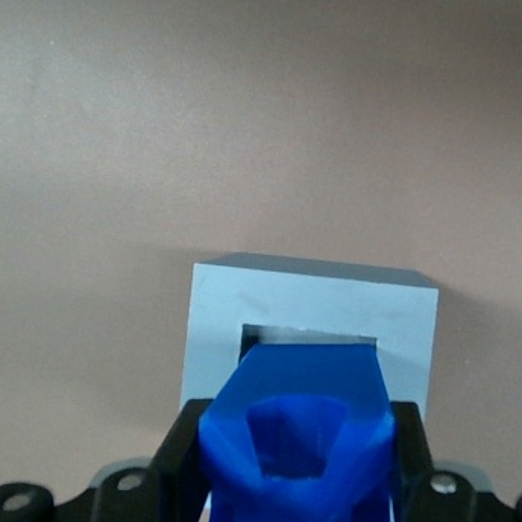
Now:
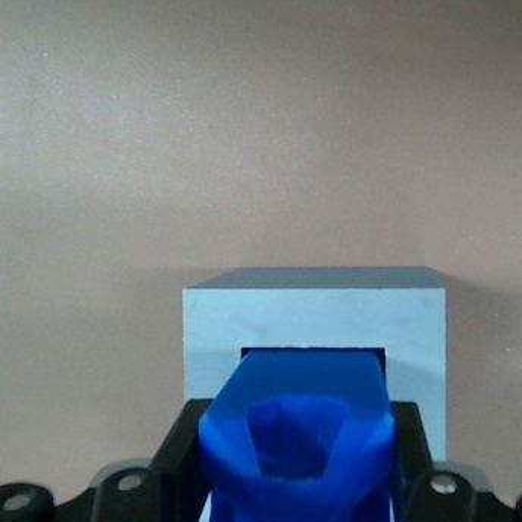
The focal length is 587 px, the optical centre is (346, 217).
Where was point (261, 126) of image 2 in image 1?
[254, 131]
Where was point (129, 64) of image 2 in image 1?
[132, 59]
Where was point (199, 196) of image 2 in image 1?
[188, 192]
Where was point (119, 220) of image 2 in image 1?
[108, 208]
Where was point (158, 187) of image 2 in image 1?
[149, 179]
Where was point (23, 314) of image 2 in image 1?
[5, 290]
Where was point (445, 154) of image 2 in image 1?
[424, 173]
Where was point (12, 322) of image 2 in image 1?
out of view
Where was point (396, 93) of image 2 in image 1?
[384, 112]
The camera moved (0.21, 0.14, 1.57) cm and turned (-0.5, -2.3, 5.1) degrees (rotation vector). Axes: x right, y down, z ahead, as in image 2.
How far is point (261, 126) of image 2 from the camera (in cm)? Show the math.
In image 1: (254, 131)
Lens distortion: small
Without the rotation = (254, 131) rotated by (0.5, 2.3, -5.1) degrees = (270, 134)
Shift in x = 270 - 261 = 9 px, too small to triangulate
Depth ~ 27.8 cm
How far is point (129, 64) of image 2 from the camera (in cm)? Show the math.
In image 1: (132, 59)
Lens distortion: small
Without the rotation = (132, 59) rotated by (0.5, 2.3, -5.1) degrees = (145, 74)
Shift in x = 145 - 129 = 16 px
Pixels from centre = 145 - 346 = -201 px
Depth = (focal length * move right - pixels from centre * move ahead) / shift = (587 * 0.21 - (-201) * 1.57) / 16 = (123.27 - (-315.57)) / 16 = 438.84 / 16 = 27.4 cm
